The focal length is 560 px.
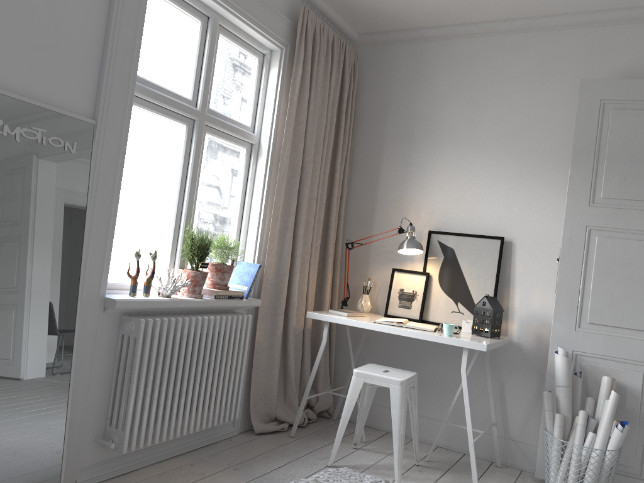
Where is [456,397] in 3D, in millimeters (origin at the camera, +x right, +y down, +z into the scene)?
(786, 919, 3251)

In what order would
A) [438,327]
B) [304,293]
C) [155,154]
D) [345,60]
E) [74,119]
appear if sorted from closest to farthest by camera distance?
[74,119], [155,154], [438,327], [304,293], [345,60]

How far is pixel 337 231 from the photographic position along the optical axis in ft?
13.1

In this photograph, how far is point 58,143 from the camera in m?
2.15

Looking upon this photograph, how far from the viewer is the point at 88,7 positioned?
2.24 metres

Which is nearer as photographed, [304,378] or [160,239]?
[160,239]

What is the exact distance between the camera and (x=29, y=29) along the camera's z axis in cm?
204

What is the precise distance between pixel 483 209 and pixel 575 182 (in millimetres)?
587

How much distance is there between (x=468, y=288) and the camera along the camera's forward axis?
3561 millimetres

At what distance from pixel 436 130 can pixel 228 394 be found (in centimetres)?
220

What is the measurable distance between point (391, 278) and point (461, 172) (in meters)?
0.85

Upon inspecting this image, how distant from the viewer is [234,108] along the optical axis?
3.28m

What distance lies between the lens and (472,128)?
3.72m

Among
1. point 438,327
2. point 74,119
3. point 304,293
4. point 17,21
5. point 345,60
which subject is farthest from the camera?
point 345,60

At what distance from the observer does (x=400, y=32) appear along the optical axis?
13.0 ft

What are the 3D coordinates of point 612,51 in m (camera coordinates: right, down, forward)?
(1.74, -1.13, 3.35)

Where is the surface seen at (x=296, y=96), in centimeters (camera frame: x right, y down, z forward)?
(-16, -87, 340)

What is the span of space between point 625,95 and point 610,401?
1702 mm

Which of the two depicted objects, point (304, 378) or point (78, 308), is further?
point (304, 378)

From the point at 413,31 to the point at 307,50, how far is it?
895mm

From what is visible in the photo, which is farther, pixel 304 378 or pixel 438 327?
pixel 304 378

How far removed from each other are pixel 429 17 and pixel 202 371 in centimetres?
267

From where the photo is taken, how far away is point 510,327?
137 inches
